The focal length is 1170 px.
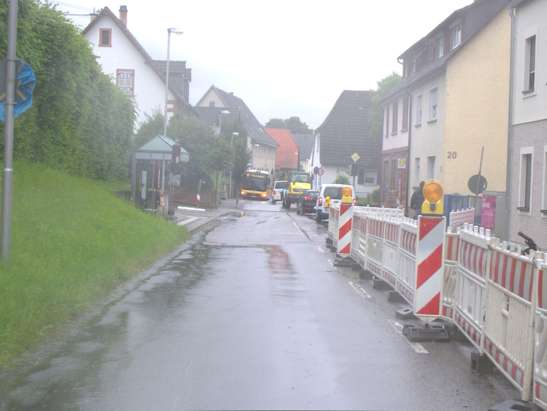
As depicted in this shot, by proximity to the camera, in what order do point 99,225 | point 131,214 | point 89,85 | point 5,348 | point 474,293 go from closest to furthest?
point 5,348 → point 474,293 → point 99,225 → point 131,214 → point 89,85

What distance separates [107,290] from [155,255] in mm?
6501

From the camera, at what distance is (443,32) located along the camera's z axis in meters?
53.6

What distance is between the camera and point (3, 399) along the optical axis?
983 cm

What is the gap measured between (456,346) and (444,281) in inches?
26.7

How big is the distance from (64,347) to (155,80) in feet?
197

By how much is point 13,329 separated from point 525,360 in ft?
16.1

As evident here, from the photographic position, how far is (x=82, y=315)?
13618mm

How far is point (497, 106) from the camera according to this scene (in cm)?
4665

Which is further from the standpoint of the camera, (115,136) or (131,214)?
(115,136)

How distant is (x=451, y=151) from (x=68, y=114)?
1913 cm

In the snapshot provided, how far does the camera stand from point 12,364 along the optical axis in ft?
32.6

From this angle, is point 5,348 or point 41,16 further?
point 41,16

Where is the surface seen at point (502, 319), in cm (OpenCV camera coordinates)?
(186, 92, 952)

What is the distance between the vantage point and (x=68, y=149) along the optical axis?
34954 millimetres

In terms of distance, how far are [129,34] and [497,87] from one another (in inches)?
1218

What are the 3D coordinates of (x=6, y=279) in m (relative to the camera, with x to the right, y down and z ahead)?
(-2.92, 0.80, 12.84)

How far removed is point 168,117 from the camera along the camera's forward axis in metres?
68.6

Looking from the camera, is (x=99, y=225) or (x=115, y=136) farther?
(x=115, y=136)

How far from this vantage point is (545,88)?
2781 centimetres

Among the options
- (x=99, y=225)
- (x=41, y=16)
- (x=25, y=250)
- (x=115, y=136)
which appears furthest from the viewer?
(x=115, y=136)

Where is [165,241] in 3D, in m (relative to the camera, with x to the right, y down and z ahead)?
(-2.46, 0.81, 26.84)

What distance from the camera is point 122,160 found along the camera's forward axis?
4764cm
